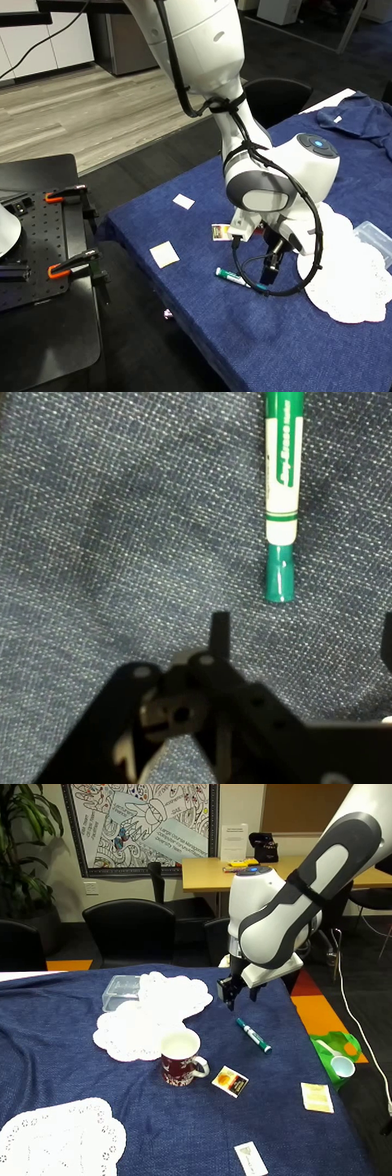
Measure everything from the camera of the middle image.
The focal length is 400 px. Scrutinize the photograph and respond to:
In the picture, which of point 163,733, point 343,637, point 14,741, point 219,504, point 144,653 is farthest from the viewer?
point 14,741

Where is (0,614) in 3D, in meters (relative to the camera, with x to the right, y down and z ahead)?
(-0.130, 0.017, 0.281)

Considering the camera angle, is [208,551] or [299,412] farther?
[208,551]

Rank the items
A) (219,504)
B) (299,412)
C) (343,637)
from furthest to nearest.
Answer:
(343,637) → (219,504) → (299,412)

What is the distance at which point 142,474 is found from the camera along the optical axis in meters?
0.23

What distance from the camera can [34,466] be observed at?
235 mm

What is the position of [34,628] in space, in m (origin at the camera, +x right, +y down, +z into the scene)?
(-0.109, 0.028, 0.282)

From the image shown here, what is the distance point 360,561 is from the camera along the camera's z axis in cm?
22.9

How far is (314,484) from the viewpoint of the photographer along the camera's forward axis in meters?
0.22

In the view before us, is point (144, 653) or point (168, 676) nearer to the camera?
point (168, 676)

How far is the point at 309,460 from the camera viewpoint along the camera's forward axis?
0.692ft

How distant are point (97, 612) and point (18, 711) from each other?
0.11 meters

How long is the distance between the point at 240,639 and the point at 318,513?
3.75 inches

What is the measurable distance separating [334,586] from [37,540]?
18.4 centimetres

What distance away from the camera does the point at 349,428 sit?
0.662ft

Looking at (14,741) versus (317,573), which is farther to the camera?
(14,741)

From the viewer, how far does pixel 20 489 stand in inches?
9.54

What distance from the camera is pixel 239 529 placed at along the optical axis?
232 millimetres

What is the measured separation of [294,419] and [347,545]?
7.7 centimetres

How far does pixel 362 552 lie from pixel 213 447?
4.12 inches

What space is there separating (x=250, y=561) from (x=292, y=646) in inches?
2.59

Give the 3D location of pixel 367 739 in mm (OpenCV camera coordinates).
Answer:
(39, 35, 89)

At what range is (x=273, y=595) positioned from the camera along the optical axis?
240 millimetres
